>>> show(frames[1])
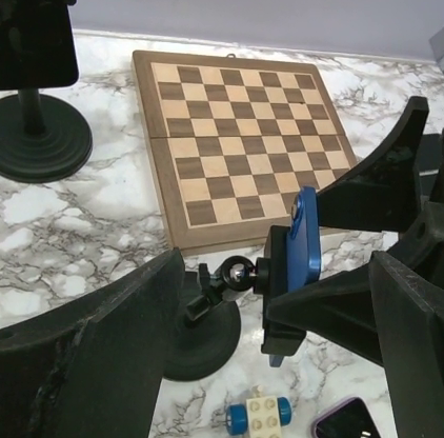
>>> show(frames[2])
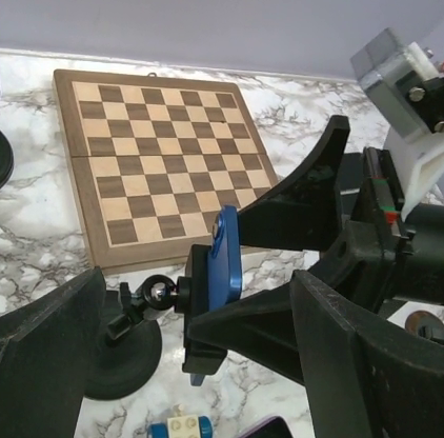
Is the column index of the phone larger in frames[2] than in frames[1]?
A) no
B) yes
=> A
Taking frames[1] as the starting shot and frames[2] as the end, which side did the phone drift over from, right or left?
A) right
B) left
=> A
